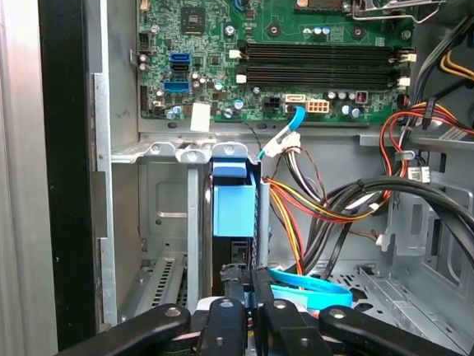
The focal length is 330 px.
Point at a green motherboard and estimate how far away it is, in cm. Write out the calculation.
Location: (255, 39)
Edges: (139, 39), (410, 42)
Size in pixels = √((410 - 139)² + (42 - 39)²) = 271 px
Real size ≈ 24.9 cm
Distance = focal length × real size / size in pixels = 330 × 24.9 / 271 = 30.3 cm
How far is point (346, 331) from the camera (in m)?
0.100
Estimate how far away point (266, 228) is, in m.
0.181
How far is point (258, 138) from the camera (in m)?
0.320
